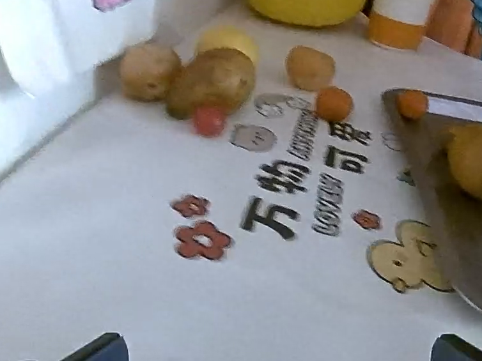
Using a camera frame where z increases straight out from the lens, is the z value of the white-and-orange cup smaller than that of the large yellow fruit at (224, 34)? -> No
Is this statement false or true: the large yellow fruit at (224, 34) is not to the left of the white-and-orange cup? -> False
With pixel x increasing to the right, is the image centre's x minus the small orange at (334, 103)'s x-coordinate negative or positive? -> Negative
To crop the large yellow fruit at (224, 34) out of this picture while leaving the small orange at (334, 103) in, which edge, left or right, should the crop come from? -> Left
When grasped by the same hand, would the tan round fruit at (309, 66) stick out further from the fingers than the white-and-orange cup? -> No
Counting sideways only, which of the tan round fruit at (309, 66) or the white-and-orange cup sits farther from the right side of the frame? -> The tan round fruit
